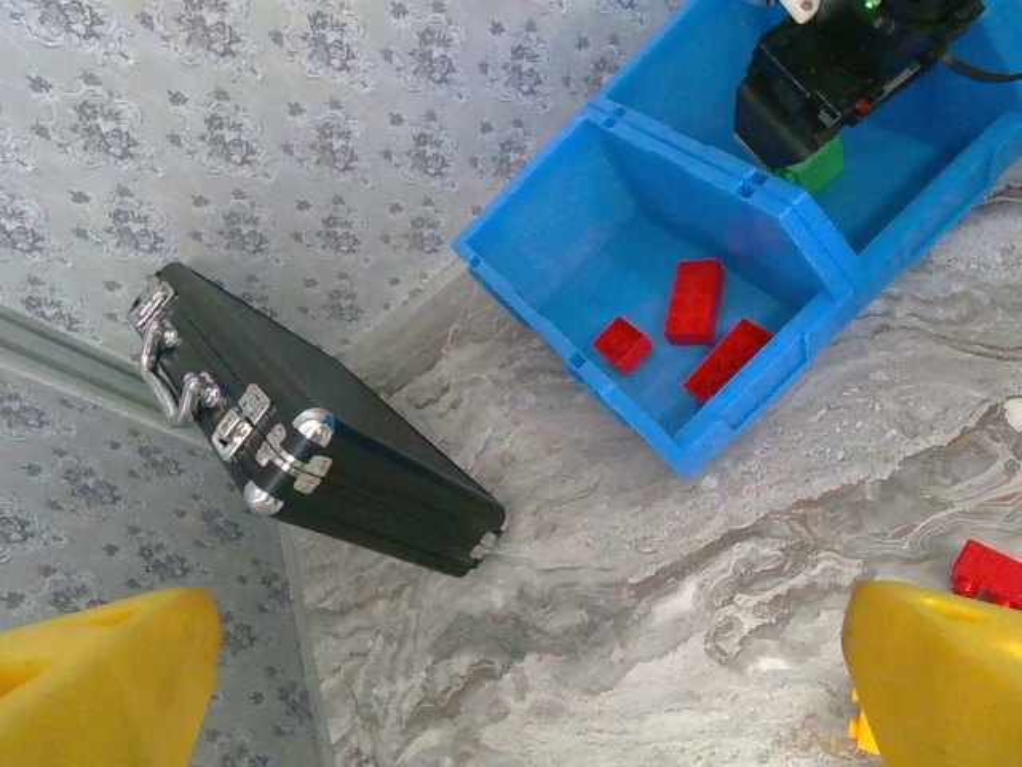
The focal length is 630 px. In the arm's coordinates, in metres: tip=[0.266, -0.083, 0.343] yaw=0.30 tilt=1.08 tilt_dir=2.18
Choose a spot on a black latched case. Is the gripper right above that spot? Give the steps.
Black latched case: pixel (321, 456)
Spot straight below the gripper: (832, 728)
Error right in the picture ≈ -0.194 m
Error up in the picture ≈ 0.123 m
Picture right, in the arm's axes = (cos(yaw), sin(yaw)) = (cos(0.30), sin(0.30)) = (0.955, 0.296)
Picture up, in the arm's axes = (-sin(yaw), cos(yaw)) = (-0.296, 0.955)
Move = error right * picture right + error up * picture up = -0.194 * (0.955, 0.296) + 0.123 * (-0.296, 0.955) = (-0.222, 0.060) m
New position = tip + move = (0.266, -0.083) + (-0.222, 0.060) = (0.044, -0.023) m
Length of the move = sqrt((-0.222)^2 + 0.060^2) = 0.230 m
Lined up (within 0.02 m)? 0.230 >= 0.02, so no
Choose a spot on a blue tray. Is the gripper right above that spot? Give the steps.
Blue tray: pixel (647, 184)
Spot straight below the gripper: (832, 728)
Error right in the picture ≈ -0.035 m
Error up in the picture ≈ 0.368 m
Picture right, in the arm's axes = (cos(yaw), sin(yaw)) = (cos(0.30), sin(0.30)) = (0.955, 0.296)
Picture up, in the arm's axes = (-sin(yaw), cos(yaw)) = (-0.296, 0.955)
Move = error right * picture right + error up * picture up = -0.035 * (0.955, 0.296) + 0.368 * (-0.296, 0.955) = (-0.142, 0.341) m
New position = tip + move = (0.266, -0.083) + (-0.142, 0.341) = (0.124, 0.258) m
Length of the move = sqrt((-0.142)^2 + 0.341^2) = 0.369 m
Lined up (within 0.02 m)? 0.369 >= 0.02, so no
